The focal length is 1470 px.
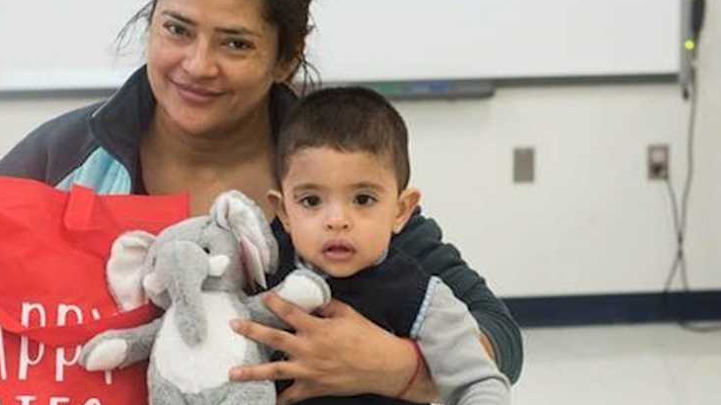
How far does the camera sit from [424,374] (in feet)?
4.49

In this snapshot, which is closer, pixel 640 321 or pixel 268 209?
pixel 268 209

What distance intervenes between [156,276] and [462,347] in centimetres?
29

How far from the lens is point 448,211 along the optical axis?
4.78 m

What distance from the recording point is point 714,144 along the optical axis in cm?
481

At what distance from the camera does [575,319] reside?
16.0 ft

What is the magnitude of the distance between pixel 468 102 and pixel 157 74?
3245 millimetres

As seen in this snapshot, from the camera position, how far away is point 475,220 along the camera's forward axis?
479cm

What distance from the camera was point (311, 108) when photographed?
4.46 ft

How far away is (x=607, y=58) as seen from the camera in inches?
186

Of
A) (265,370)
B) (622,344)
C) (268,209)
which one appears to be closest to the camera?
(265,370)

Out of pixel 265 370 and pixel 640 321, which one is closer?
pixel 265 370

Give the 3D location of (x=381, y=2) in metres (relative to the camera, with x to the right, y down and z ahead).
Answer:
(0.07, -0.62, 4.59)

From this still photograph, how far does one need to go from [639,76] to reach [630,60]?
0.06m

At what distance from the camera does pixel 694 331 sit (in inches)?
189

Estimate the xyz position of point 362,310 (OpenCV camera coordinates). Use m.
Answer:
(0.00, 0.10, 1.38)

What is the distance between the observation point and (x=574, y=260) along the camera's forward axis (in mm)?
4850

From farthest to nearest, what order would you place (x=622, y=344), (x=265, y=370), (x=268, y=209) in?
(x=622, y=344) → (x=268, y=209) → (x=265, y=370)

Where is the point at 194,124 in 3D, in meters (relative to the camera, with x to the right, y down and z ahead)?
(-0.17, -0.08, 1.51)

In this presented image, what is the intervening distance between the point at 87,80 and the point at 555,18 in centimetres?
147

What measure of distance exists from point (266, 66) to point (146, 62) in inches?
4.9

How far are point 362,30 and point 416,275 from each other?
3269 mm
